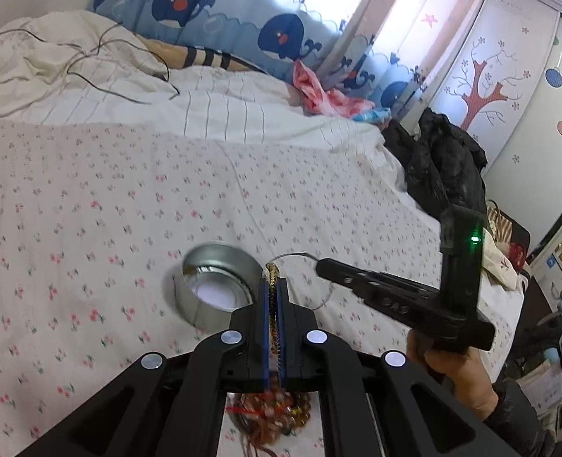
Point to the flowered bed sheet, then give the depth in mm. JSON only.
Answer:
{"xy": [83, 201], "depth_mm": 268}

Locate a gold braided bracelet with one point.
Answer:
(272,273)

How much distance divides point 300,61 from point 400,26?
59.7 cm

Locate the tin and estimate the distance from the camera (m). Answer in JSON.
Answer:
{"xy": [190, 305], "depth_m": 0.238}

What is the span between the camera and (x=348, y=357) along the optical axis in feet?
0.226

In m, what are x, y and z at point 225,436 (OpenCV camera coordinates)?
(-0.049, 0.197, 0.178)

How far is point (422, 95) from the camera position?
52.05 inches

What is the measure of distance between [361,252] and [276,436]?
36.7 centimetres

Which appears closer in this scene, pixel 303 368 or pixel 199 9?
pixel 303 368

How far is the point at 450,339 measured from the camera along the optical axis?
150 millimetres

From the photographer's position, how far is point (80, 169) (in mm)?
302

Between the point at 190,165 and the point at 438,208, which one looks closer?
the point at 190,165

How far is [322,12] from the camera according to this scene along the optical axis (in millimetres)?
807

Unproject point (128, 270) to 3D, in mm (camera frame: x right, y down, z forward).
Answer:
(-175, 50, 254)

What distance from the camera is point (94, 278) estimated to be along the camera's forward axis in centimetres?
21.9

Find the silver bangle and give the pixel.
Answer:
[301,254]

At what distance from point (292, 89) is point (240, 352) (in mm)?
1080

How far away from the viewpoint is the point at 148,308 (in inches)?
9.29

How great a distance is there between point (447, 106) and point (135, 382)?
1.979m

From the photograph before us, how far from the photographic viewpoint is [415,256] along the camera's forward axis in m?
0.571

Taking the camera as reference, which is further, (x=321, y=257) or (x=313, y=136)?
(x=313, y=136)
